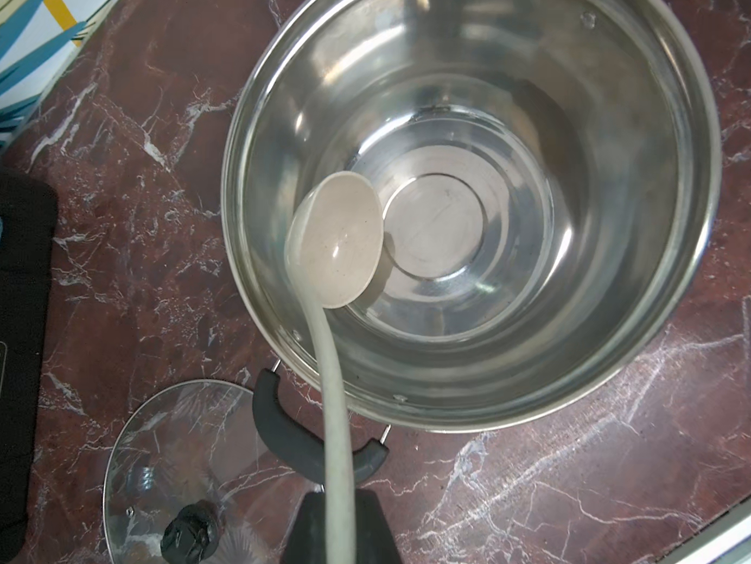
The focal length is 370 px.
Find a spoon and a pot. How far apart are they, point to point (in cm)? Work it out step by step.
Spoon: at (339, 238), depth: about 25.6 cm
Pot: at (635, 243), depth: about 20.6 cm
Gap in the image plane: about 16.7 cm
Depth gap = 25.6 - 20.6 = 5.0 cm
Distance = sqrt(gap in the image plane^2 + depth gap^2) = sqrt(16.7^2 + 5.0^2) = 17.4 cm
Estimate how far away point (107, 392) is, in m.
0.391
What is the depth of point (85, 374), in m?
0.398
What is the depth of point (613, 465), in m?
0.277
